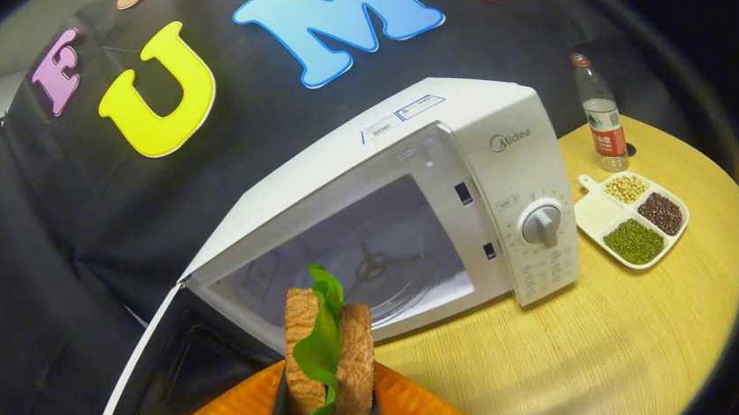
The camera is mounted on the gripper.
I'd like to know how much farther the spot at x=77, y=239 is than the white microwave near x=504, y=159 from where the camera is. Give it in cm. 34.0
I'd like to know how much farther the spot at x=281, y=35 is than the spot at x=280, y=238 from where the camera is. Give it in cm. 19.1
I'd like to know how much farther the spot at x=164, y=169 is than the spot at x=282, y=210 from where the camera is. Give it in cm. 27.9
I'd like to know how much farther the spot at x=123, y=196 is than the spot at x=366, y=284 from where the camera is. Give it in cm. 15.5
